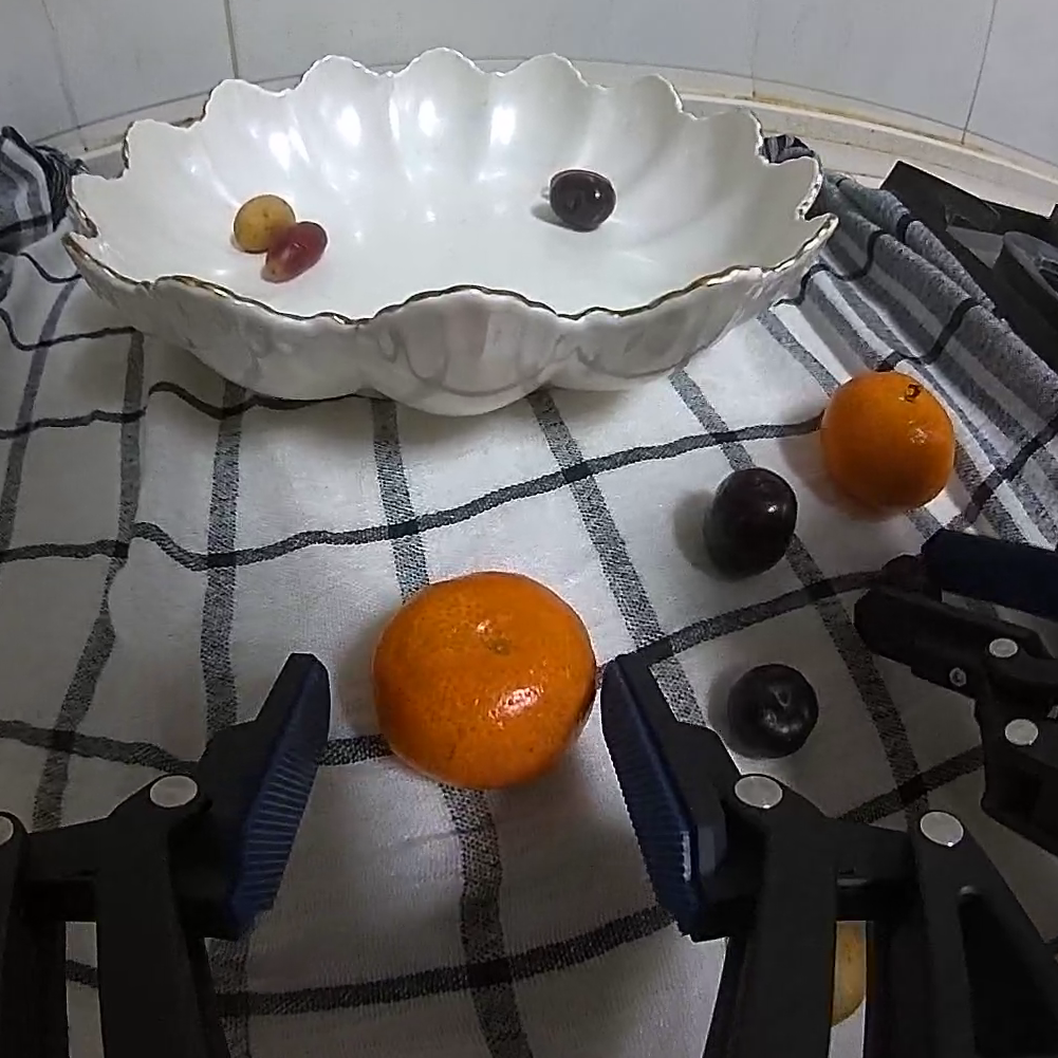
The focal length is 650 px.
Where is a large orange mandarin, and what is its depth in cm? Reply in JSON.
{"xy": [485, 663], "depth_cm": 11.4}
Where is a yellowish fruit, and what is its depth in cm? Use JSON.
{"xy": [262, 220], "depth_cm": 24.8}
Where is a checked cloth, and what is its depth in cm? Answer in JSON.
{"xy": [80, 563], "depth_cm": 16.6}
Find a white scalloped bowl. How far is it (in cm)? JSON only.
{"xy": [450, 296], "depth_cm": 12.0}
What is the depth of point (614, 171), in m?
0.292
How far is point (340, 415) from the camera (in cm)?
20.2
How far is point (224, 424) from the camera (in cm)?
20.1
